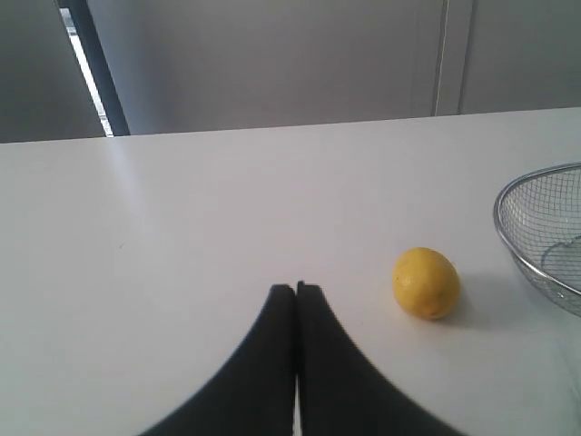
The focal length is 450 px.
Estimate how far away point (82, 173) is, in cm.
67.4
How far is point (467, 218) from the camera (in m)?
0.51
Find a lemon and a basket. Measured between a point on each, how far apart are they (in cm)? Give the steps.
Lemon: pixel (427, 282), depth ≈ 36.6 cm
Basket: pixel (537, 209), depth ≈ 46.2 cm
Difference in the image plane ≈ 15.3 cm
Depth difference = 46.2 - 36.6 = 9.6 cm
Total distance = sqrt(difference in the image plane^2 + depth difference^2) = sqrt(15.3^2 + 9.6^2) = 18.1 cm
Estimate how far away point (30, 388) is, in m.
0.37
